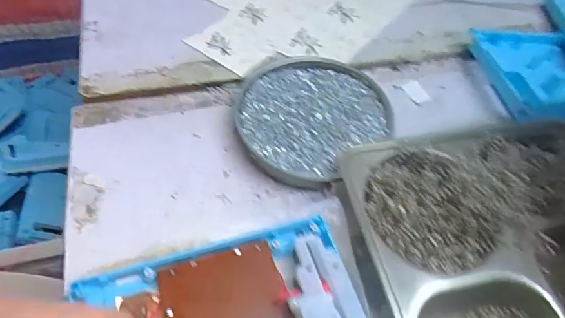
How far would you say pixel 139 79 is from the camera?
395mm

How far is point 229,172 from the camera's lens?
1.155 ft

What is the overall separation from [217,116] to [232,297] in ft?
0.604

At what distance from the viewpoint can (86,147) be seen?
0.352 metres

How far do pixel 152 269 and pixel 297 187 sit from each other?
0.442ft

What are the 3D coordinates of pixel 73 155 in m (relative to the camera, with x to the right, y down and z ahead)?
(-0.174, -0.003, 0.343)

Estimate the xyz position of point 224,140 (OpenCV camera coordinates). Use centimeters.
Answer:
(-5.2, -1.6, 36.8)

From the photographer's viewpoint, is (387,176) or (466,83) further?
(466,83)

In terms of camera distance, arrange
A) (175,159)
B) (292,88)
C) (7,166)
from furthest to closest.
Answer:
1. (7,166)
2. (292,88)
3. (175,159)

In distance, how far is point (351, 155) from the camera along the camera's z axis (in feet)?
1.043

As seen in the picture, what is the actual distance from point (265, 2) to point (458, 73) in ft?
0.755

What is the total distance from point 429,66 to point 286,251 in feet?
0.917

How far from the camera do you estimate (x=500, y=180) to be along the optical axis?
300 mm

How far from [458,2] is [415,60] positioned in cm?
13.5

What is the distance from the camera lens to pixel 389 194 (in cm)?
29.6

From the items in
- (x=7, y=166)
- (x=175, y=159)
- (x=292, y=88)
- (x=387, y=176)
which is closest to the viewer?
(x=387, y=176)

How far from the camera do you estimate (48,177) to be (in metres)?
0.793

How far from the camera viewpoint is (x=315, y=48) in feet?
1.436

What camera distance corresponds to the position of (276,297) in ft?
0.824

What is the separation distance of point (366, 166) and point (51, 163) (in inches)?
27.53

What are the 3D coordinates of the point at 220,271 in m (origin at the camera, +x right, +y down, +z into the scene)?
(-0.039, 0.071, 0.259)

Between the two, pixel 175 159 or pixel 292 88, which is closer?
pixel 175 159

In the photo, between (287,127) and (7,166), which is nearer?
(287,127)
